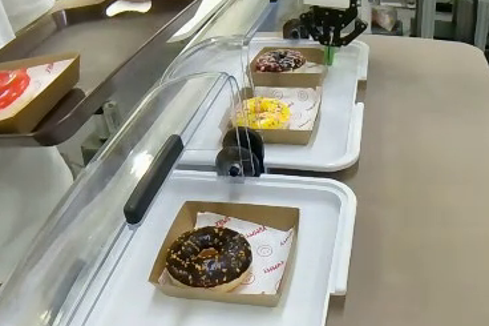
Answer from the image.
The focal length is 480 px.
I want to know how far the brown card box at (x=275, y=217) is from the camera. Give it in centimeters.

56.1

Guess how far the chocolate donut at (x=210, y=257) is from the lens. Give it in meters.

0.511

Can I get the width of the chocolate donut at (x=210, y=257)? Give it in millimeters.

91

